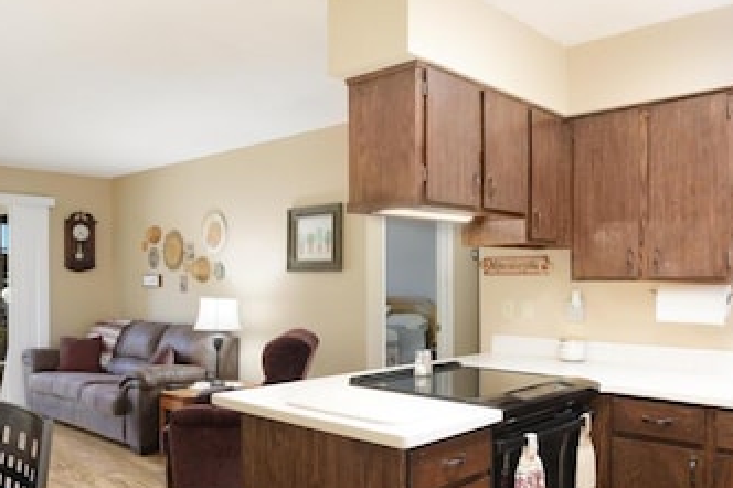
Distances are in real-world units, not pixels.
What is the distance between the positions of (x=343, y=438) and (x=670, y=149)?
78.6 inches

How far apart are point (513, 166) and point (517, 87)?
356 millimetres

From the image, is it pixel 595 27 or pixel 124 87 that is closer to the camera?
pixel 595 27

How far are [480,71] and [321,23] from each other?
758 mm

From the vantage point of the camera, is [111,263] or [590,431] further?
[111,263]

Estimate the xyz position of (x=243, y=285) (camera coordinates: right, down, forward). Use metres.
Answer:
(-1.07, 0.37, 5.49)

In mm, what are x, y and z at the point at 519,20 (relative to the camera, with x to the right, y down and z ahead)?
(678, -986, 2944)

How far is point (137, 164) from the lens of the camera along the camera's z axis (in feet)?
20.7

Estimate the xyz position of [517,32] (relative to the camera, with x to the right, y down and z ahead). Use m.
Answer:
(0.67, -0.94, 2.94)

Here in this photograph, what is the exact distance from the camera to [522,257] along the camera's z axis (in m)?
3.49

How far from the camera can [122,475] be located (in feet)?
13.7

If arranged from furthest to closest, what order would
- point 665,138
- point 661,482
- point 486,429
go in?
point 665,138, point 661,482, point 486,429

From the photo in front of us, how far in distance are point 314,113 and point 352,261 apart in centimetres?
109

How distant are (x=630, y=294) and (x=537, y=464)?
1302 mm

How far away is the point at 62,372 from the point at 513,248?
453 cm

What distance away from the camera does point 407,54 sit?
2.33 metres

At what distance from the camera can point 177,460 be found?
3709mm

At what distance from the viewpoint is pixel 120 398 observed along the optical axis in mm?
4772

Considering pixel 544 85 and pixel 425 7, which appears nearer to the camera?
pixel 425 7

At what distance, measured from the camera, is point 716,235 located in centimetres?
273

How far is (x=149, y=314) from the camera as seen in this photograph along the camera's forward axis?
6562 millimetres

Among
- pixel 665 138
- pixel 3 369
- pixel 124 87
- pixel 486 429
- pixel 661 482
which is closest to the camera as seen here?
pixel 486 429

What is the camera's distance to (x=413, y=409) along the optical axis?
202 centimetres
